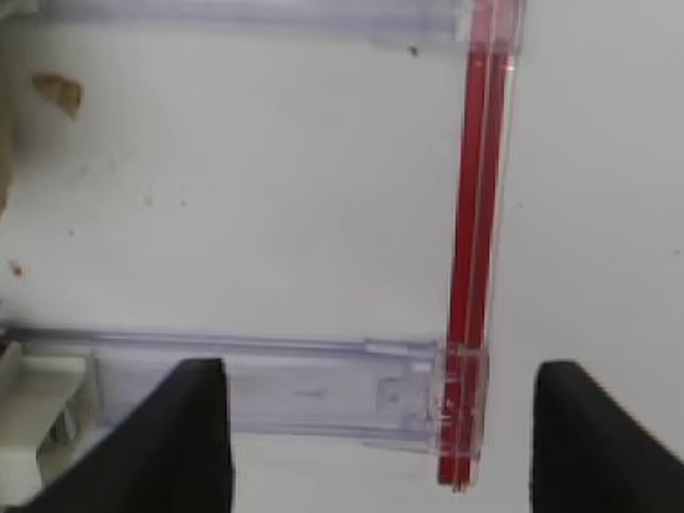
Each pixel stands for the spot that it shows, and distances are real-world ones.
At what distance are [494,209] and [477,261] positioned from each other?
0.055 feet

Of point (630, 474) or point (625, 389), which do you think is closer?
point (630, 474)

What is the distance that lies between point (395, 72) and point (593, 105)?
0.051m

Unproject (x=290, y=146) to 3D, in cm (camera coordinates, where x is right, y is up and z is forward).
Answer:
(-1.4, 2.9, 23.2)

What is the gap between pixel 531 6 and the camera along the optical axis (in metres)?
0.209

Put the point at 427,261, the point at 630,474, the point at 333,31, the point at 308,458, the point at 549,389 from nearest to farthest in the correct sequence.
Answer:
the point at 630,474 < the point at 549,389 < the point at 333,31 < the point at 427,261 < the point at 308,458

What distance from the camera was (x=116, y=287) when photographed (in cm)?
25.8

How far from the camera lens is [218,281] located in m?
0.255

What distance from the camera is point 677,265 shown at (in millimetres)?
241

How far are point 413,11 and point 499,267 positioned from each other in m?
0.077

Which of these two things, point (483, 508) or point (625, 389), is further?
point (483, 508)

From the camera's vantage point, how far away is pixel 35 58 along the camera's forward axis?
22.5 centimetres

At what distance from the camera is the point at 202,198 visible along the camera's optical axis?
0.242m

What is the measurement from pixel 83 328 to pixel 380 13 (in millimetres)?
129

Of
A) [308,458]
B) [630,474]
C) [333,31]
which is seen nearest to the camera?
[630,474]

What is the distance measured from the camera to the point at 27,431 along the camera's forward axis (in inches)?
9.36

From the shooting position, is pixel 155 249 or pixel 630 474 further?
pixel 155 249

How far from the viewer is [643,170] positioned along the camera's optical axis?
22.8cm

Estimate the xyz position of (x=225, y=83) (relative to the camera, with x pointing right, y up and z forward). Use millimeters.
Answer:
(-30, 44, 225)

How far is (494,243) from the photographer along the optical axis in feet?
0.794

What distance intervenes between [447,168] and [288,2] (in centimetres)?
6.0

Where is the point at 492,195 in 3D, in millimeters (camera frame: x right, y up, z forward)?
(41, 16, 235)

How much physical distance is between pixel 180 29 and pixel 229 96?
0.067 feet
